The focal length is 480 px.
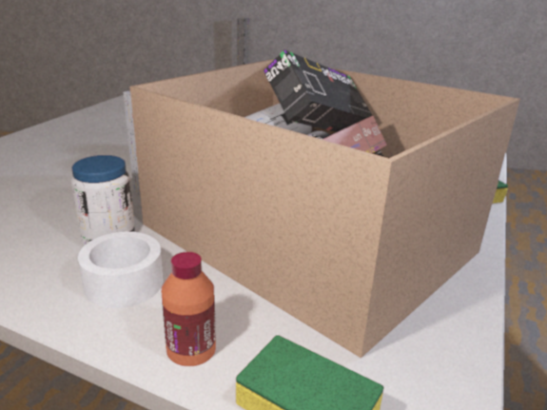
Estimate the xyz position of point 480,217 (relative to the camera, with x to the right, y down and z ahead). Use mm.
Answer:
(271, 16, 665)

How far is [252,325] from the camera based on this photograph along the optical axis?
551mm

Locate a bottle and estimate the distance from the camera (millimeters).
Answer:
[188,312], 458 millimeters

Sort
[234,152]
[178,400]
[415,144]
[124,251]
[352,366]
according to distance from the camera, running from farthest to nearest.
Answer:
1. [415,144]
2. [124,251]
3. [234,152]
4. [352,366]
5. [178,400]

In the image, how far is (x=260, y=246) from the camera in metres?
0.569

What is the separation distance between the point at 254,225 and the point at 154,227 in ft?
0.753

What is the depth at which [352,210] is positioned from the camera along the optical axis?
1.512ft

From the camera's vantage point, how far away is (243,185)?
55.5 centimetres

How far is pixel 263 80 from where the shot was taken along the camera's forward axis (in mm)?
845

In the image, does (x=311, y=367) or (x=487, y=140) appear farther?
(x=487, y=140)

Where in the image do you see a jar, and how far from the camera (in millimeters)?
(102,197), 629 millimeters

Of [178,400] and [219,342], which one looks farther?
[219,342]

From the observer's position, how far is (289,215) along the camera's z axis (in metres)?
0.519

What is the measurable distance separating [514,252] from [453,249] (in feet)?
6.588

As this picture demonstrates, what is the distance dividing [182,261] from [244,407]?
0.147m

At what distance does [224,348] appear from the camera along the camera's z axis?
1.690 ft

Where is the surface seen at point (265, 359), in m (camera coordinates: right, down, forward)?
(-0.008, 0.146, 0.458)

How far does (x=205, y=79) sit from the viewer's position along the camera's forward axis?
29.30 inches

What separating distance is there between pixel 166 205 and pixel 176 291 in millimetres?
251

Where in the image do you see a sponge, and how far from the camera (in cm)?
[308,395], 42.3 cm
